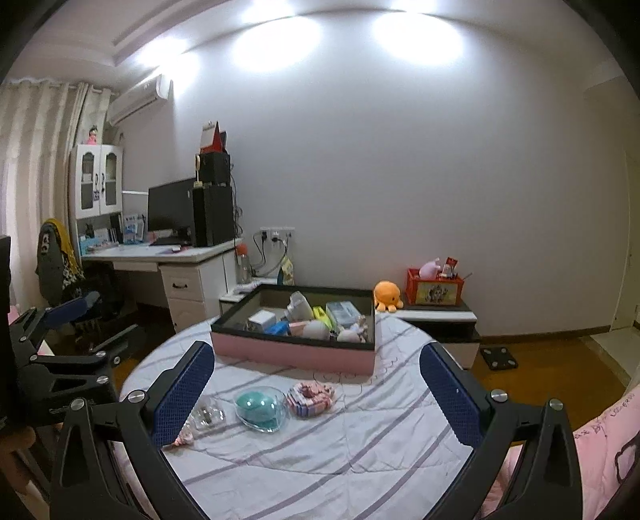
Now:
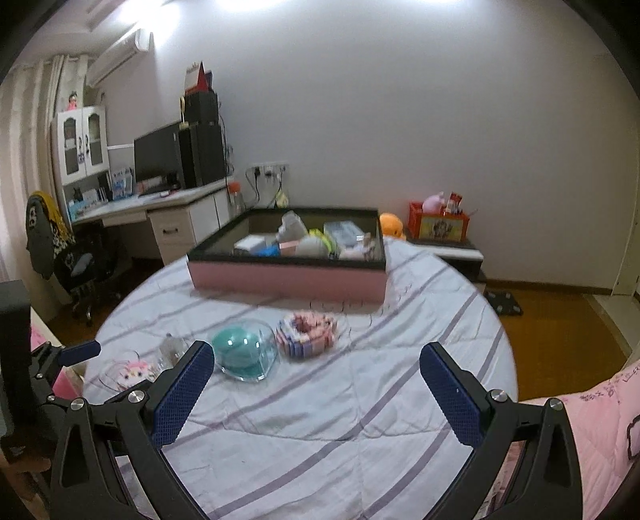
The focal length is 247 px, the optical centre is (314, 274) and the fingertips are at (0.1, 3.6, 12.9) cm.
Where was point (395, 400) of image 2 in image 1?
[376, 447]
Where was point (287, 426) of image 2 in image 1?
[296, 463]
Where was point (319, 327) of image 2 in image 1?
[321, 394]
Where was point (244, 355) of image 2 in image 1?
[263, 413]
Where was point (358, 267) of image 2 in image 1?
[352, 347]
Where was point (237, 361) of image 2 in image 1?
[257, 417]
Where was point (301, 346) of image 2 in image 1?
[307, 408]
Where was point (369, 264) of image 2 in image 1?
[361, 345]
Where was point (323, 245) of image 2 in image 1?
[325, 327]
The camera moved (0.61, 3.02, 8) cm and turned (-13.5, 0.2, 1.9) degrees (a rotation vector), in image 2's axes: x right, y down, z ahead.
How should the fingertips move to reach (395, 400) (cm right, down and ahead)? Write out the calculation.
Same point in image 1: (376, 447)
Lens distortion: too large to triangulate
Depth by eye ≈ 17.7 cm
Right of the camera ≈ 6.7 cm
Down from the camera ≈ 10.4 cm
Offset = (right, down, depth) − fingertips = (6.7, 10.4, 17.7) − (0.1, 3.6, 12.9) = (6.6, 6.8, 4.8) cm
Would closing now pinch that exact spot? no
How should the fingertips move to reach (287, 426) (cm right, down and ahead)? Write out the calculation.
Same point in image 1: (296, 463)
Lens distortion: too large to triangulate
Depth by eye ≈ 16.4 cm
Right of the camera ≈ -2.1 cm
Down from the camera ≈ 11.7 cm
Offset = (right, down, depth) − fingertips = (-2.1, 11.7, 16.4) − (0.1, 3.6, 12.9) = (-2.2, 8.1, 3.5) cm
Would closing now pinch that exact spot? no
